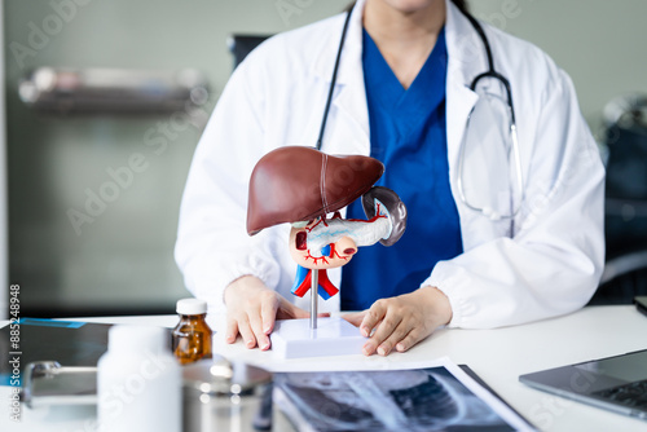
Q1. What distance is there between the bottle cap at column 137, row 339 and the stethoscope at column 461, row 155 in mm?
A1. About 759 millimetres.

Q2. What would a ruler say the bottle cap at column 137, row 339 is, lengthwise in mm?
A2. About 48 millimetres.

Q3. Planning a pinch grasp on the stethoscope: how wide is it in mm?
A3. About 207 millimetres.

